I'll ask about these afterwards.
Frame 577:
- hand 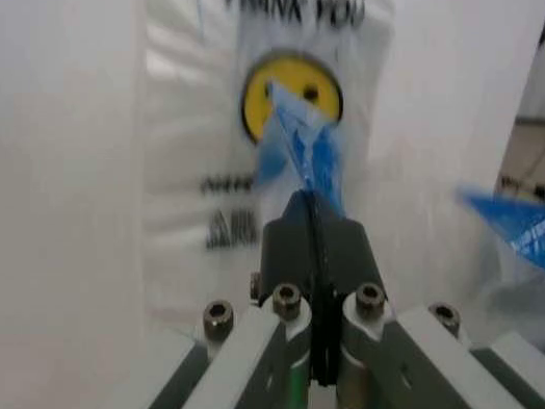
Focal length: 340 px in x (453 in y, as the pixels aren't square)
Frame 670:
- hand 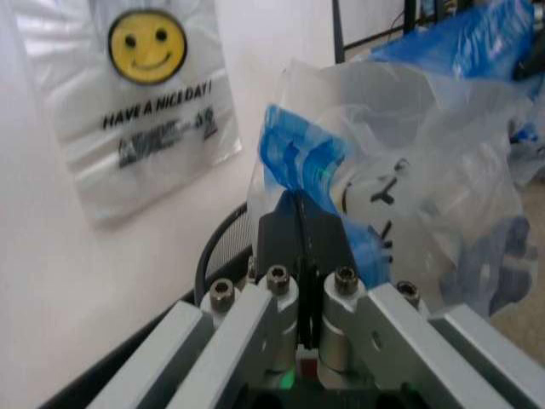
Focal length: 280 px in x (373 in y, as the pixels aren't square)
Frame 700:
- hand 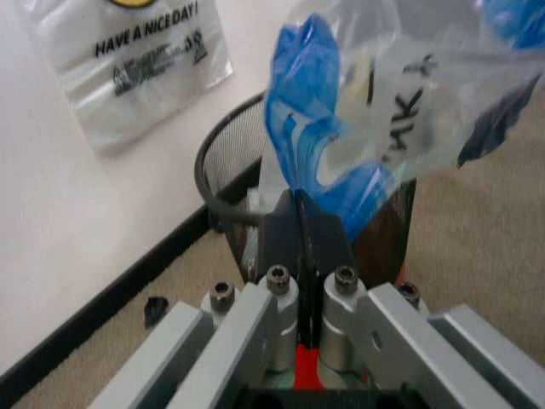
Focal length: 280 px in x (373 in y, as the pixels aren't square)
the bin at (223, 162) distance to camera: 0.337 m.
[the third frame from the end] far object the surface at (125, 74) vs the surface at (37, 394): The surface at (37, 394).
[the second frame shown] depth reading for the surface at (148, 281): 0.523 m.
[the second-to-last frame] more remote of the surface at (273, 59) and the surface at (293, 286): The surface at (273, 59).
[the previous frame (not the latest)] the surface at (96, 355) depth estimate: 0.485 m.
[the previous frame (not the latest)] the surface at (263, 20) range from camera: 0.595 m.
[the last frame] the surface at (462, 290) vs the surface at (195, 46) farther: The surface at (195, 46).
